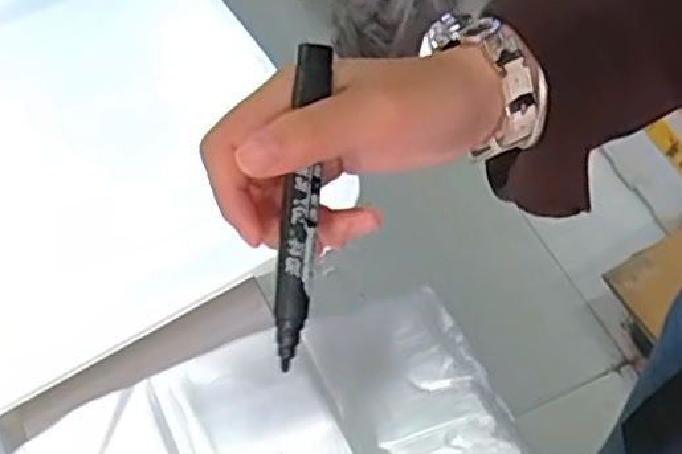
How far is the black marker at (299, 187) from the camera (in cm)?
30.0
